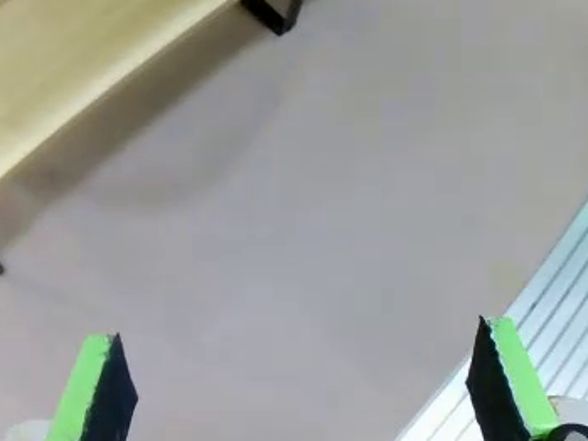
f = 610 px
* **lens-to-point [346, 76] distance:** 68.0 centimetres.
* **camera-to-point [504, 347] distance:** 12.6 centimetres.
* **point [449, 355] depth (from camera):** 61.4 centimetres.
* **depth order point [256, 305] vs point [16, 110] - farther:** Point [256, 305].
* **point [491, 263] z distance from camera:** 65.0 centimetres.
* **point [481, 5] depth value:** 74.8 centimetres.
